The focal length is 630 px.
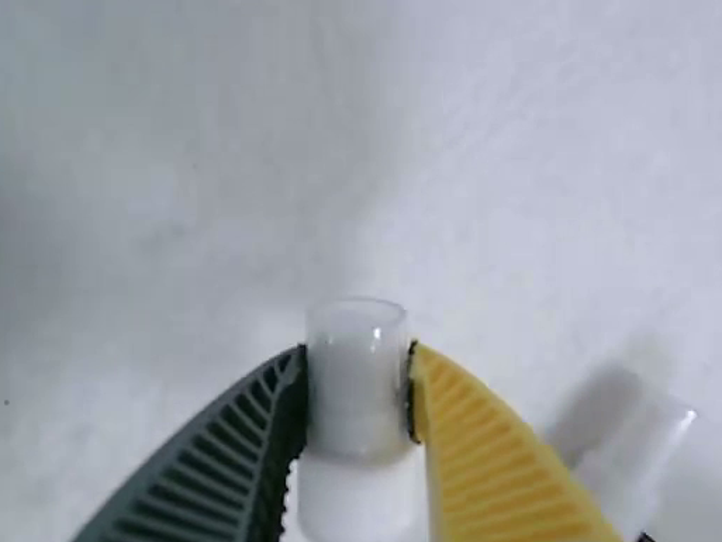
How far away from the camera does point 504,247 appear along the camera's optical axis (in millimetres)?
150

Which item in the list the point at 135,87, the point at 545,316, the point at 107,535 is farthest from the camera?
the point at 545,316

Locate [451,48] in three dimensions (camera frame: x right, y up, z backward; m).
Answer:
(0.020, 0.048, -0.137)

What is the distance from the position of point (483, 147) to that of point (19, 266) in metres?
0.106

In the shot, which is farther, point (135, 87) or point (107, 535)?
point (135, 87)

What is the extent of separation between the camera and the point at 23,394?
0.487ft

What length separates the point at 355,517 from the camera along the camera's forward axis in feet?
0.411

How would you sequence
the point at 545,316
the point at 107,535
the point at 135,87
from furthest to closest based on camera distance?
the point at 545,316 → the point at 135,87 → the point at 107,535

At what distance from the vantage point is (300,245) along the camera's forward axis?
0.476ft

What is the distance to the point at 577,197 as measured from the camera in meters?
0.149

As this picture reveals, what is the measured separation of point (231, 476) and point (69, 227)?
0.242 ft

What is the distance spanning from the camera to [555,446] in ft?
0.542

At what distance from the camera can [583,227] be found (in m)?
0.151

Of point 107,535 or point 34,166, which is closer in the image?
point 107,535

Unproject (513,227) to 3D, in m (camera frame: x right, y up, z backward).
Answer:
(0.036, 0.010, -0.149)

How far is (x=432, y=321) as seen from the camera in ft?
0.501

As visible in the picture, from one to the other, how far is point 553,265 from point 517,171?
0.025m

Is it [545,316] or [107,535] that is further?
[545,316]

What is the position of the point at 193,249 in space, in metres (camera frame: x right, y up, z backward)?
(-0.037, 0.005, -0.143)

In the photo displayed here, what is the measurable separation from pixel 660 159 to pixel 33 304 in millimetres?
148

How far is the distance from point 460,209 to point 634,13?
0.057 meters

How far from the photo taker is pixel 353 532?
0.412 feet
